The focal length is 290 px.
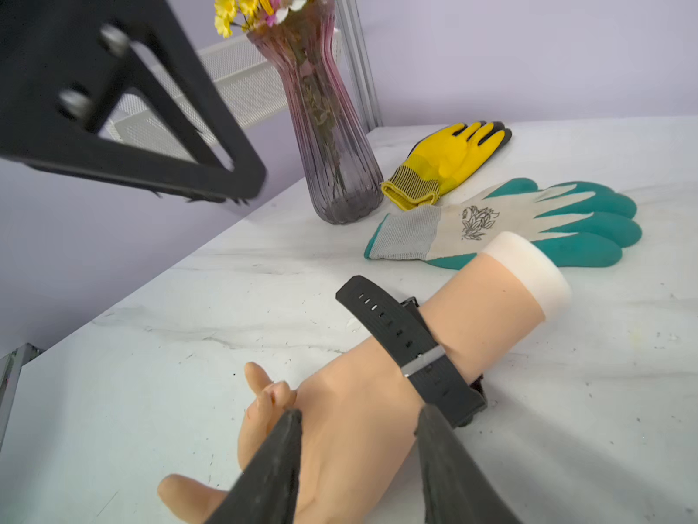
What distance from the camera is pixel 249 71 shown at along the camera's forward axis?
1.183 ft

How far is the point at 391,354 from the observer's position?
0.14m

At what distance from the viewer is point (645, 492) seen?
13.0 cm

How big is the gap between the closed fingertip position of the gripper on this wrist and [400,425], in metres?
0.06

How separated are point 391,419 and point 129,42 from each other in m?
0.17

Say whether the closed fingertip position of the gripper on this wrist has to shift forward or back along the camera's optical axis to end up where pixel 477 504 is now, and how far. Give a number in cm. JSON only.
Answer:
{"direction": "back", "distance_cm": 3.7}

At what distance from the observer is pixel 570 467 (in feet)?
0.47

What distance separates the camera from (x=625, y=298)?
196mm

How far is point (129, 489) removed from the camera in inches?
8.45

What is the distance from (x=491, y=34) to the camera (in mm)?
443

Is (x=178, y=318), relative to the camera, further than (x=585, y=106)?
No

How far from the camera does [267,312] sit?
0.31 meters

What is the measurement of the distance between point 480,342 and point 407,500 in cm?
8.8

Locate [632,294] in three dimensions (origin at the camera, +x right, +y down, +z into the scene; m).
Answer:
(0.195, 0.020, 0.196)

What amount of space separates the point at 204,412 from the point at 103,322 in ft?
0.90

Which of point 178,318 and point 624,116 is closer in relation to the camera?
point 178,318

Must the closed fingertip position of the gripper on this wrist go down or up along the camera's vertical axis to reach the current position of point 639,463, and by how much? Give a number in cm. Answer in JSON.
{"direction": "down", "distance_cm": 4.0}

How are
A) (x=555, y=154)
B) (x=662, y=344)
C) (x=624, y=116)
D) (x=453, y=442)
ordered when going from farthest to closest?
(x=624, y=116), (x=555, y=154), (x=662, y=344), (x=453, y=442)

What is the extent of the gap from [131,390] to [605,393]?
1.243 feet

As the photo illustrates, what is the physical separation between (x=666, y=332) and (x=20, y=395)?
598 millimetres

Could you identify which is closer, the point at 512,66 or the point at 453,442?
the point at 453,442

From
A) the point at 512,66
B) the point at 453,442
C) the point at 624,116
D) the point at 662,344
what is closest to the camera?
the point at 453,442

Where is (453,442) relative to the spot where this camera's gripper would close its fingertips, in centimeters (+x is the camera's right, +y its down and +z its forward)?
(2.4, -0.5, -2.1)

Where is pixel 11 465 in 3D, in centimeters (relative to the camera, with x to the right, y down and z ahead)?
(-29.7, 16.8, 27.0)

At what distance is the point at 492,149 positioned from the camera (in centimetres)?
38.7

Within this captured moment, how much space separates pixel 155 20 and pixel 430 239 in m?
0.25

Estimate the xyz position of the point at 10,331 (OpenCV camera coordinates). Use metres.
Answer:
(-0.477, 0.091, 0.427)
